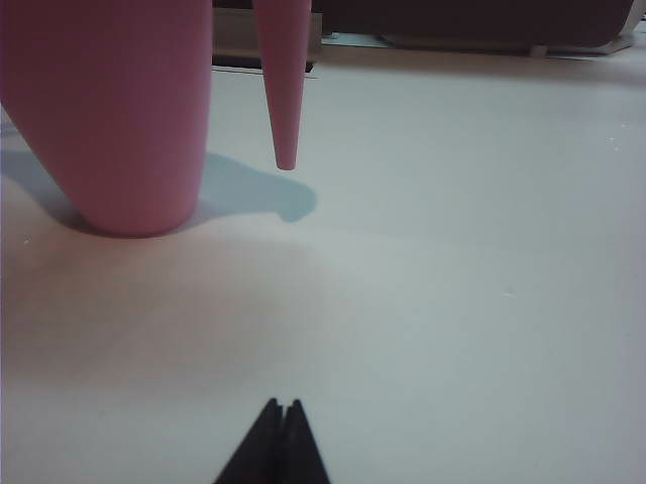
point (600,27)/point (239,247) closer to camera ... Point (239,247).
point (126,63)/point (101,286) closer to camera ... Point (126,63).
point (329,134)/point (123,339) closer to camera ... Point (123,339).
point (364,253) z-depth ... 32.1 centimeters.
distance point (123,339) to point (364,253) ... 16.1 centimeters.
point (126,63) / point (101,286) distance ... 13.8 centimeters.
